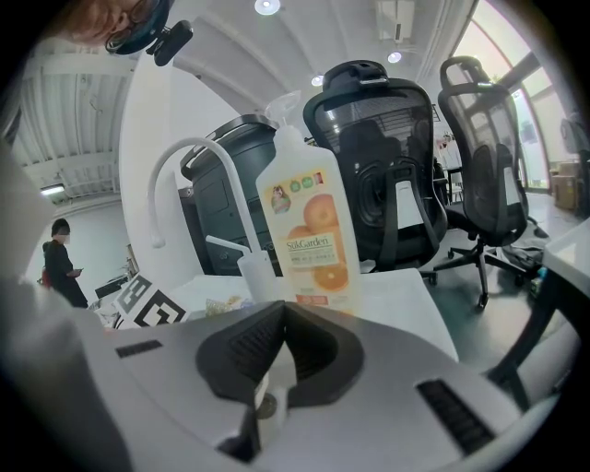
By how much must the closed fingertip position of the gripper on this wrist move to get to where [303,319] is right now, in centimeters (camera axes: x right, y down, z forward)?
(1.7, 0.2, -2.5)

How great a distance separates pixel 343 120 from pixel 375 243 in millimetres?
475

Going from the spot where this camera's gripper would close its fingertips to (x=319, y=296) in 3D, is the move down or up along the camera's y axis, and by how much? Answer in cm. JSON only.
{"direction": "down", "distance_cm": 2.1}

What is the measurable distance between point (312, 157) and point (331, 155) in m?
0.02

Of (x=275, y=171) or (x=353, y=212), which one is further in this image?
(x=353, y=212)

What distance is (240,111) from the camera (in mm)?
3396

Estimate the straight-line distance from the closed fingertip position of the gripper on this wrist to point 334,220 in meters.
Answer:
0.09

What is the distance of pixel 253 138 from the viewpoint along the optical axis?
0.45m

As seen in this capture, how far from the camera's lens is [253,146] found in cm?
45.5

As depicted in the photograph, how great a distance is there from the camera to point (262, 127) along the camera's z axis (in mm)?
430

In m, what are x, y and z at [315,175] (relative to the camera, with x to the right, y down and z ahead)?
(0.026, -0.057, 0.126)

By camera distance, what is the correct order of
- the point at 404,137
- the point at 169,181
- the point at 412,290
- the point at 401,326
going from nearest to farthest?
the point at 401,326
the point at 412,290
the point at 404,137
the point at 169,181

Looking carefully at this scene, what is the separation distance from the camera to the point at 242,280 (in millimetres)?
369

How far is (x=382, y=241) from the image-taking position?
46.1cm

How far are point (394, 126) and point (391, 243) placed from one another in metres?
0.42

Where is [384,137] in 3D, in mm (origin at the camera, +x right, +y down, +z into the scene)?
(346, -350, 382)

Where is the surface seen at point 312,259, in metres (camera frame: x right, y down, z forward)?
(0.026, 0.027, 0.149)

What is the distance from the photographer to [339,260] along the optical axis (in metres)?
0.14

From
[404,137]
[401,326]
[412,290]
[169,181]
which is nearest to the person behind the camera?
[401,326]

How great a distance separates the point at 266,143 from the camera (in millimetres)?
454

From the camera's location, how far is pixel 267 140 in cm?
45.2

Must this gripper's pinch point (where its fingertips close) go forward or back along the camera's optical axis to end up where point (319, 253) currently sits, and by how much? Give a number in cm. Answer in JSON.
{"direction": "forward", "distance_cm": 3.8}

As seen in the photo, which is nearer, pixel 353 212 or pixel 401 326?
pixel 401 326

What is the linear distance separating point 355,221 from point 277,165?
493 millimetres

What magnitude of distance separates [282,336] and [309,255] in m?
0.08

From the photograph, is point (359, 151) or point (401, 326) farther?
point (359, 151)

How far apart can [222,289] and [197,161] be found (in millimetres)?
552
